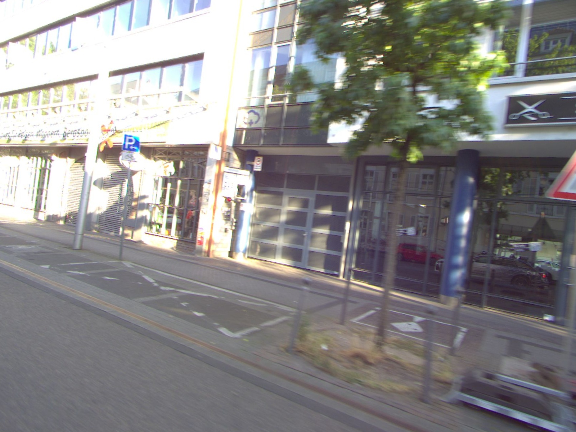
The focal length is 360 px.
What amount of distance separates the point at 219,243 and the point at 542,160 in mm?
9201

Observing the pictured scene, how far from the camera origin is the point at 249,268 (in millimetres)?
10604

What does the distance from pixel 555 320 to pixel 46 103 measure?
22.6 meters

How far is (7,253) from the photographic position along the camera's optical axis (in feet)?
28.7

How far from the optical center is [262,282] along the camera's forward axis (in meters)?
8.71

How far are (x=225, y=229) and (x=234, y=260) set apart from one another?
1.07 m

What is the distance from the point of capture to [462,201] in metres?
8.19

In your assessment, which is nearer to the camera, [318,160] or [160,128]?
[318,160]

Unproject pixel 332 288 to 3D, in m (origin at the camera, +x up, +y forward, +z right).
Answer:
(-1.72, 8.72, 1.10)

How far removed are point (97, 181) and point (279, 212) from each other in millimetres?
8439

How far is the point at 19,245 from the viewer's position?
1006 centimetres

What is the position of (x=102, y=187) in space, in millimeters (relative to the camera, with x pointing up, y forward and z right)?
(1227, 16275, -8304)

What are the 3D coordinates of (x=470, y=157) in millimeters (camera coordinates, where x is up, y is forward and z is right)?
(1313, 8212, 4279)

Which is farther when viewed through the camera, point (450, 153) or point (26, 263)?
point (26, 263)

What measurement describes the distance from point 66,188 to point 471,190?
59.6 ft

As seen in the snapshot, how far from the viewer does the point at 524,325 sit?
7.08 m

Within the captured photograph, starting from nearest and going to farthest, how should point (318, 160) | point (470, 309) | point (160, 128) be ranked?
point (470, 309)
point (318, 160)
point (160, 128)

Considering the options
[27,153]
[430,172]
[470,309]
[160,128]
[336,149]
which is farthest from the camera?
[27,153]

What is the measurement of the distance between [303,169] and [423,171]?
3795mm

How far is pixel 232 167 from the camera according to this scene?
12.0 metres

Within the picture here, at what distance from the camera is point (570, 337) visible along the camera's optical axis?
21.4ft

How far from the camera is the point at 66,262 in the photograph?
28.0 feet

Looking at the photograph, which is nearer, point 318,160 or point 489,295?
point 489,295
